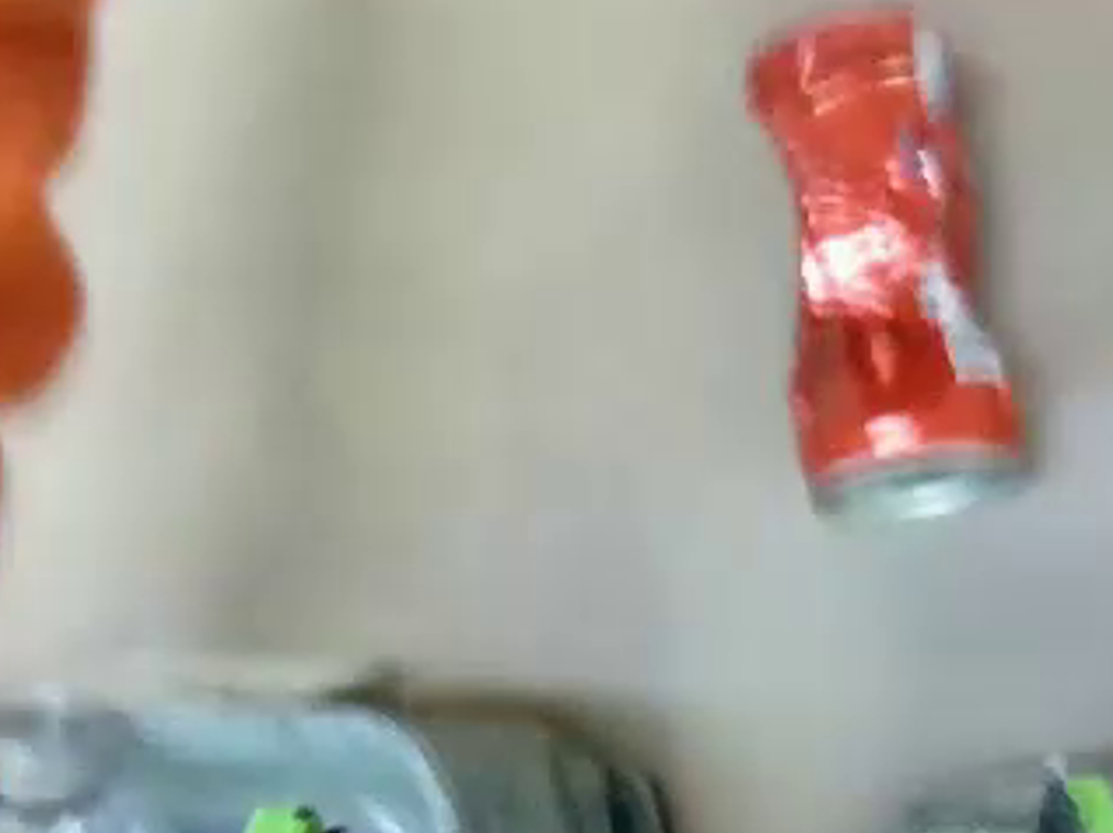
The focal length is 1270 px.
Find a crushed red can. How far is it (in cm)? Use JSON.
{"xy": [901, 390], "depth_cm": 28.0}
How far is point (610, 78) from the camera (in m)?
0.376
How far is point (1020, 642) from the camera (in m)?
0.300
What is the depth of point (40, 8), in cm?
28.4
